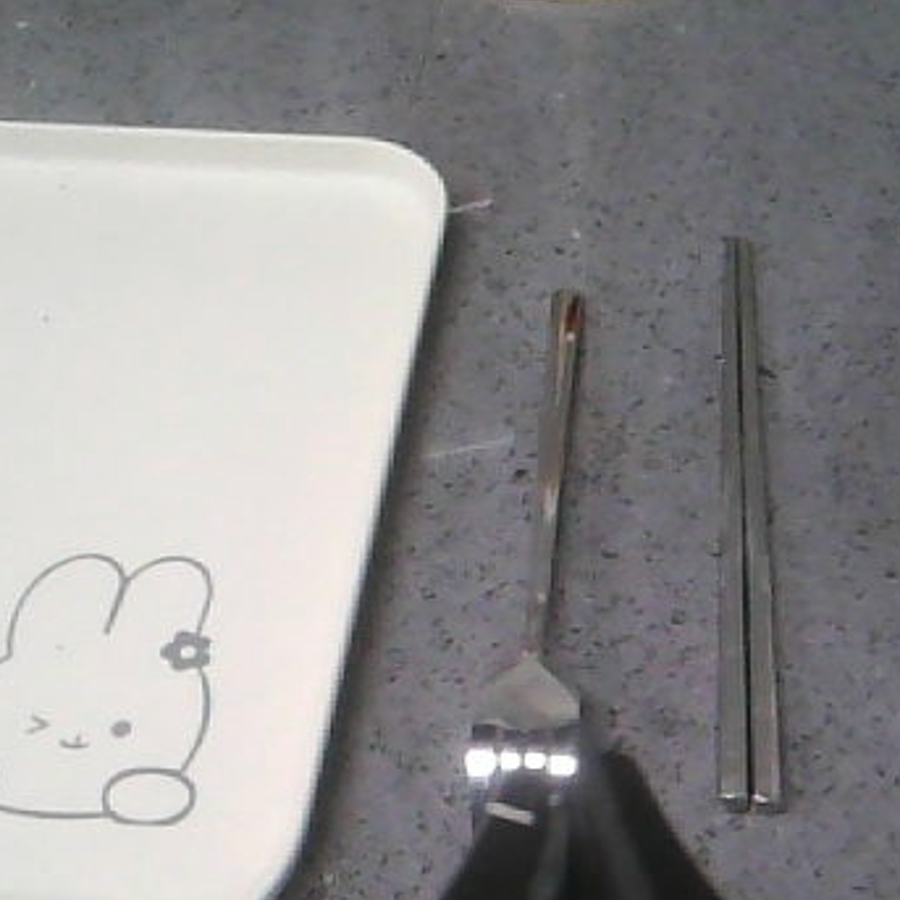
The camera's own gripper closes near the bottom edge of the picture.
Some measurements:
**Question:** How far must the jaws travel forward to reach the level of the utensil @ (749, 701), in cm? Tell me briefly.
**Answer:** 16.7 centimeters.

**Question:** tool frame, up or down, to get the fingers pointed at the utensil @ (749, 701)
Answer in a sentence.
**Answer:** Go down.

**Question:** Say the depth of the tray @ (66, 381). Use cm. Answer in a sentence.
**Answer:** The tray @ (66, 381) sits about 36.7 centimeters away.

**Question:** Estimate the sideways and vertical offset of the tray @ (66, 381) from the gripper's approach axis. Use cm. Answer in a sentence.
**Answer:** It's 14.2 centimeters to the left and 2.5 centimeters down in the gripper's frame.

